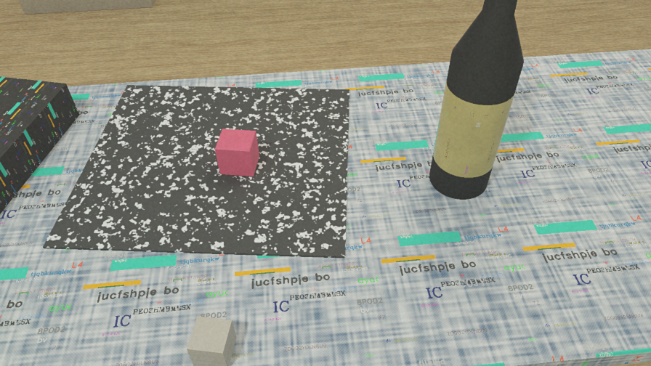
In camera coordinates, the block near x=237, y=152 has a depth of 26.7in.
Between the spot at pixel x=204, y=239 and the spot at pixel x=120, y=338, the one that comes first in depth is the spot at pixel x=120, y=338.
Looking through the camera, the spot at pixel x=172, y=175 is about 28.0in away.
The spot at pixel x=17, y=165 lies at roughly 27.1in from the camera.
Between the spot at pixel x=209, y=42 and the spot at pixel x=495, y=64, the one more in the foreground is the spot at pixel x=495, y=64.
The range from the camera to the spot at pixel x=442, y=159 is 25.7in.
